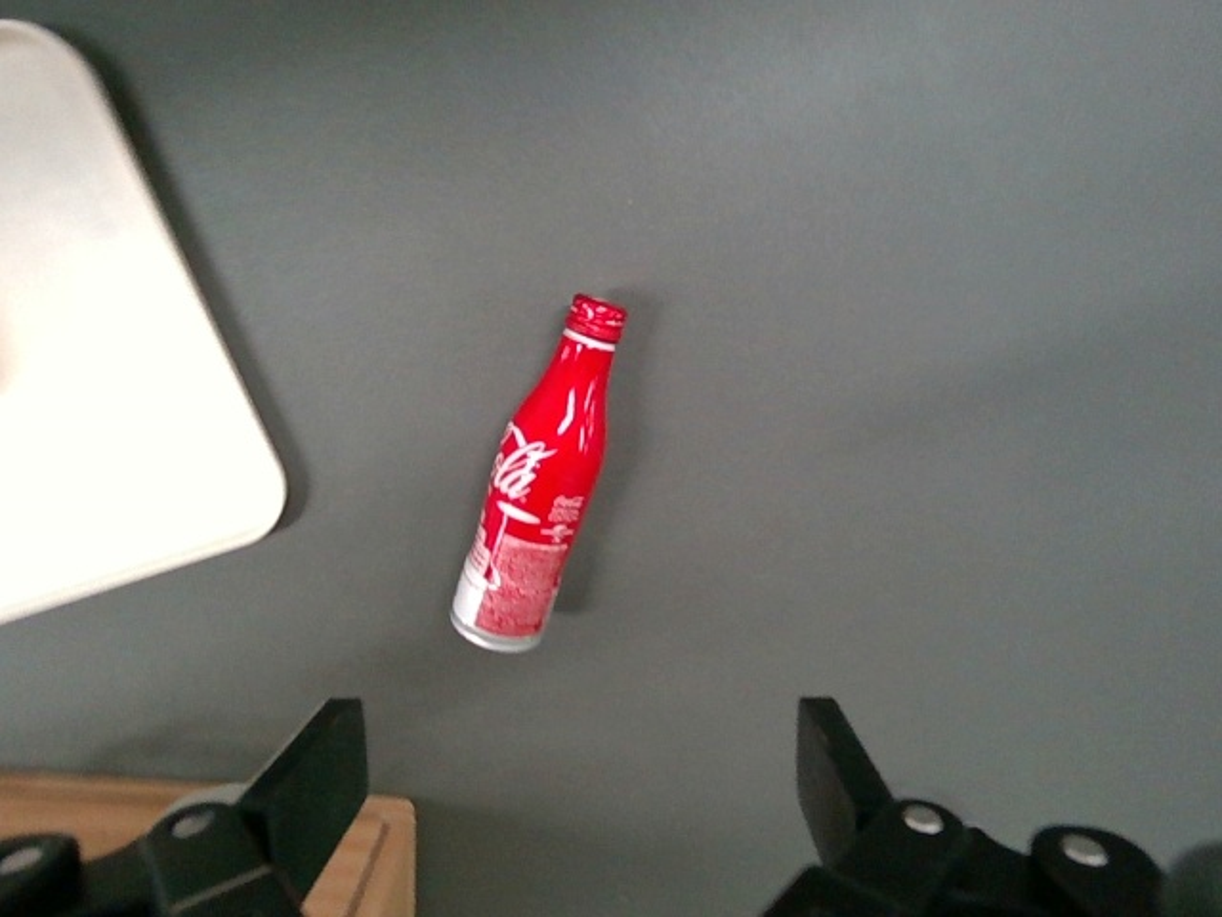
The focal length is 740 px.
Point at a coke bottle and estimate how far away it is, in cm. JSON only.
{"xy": [543, 480], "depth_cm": 35.3}
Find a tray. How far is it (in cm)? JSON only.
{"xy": [136, 440], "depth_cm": 39.0}
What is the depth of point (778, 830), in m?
0.48
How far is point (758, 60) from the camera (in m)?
0.35
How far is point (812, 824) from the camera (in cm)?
12.9
